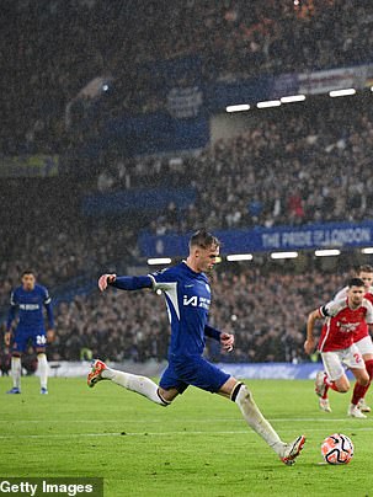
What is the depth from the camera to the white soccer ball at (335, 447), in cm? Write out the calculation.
Opposite edges: (320, 449), (354, 449)
True span across the view ≈ 32.2 cm
Apparent span = 354 − 320 = 34 px
Focal length ≈ 1300 px
Distance from the camera = focal length × true span ÷ apparent span = 1300 × 32.2 ÷ 34 = 1231.2 cm
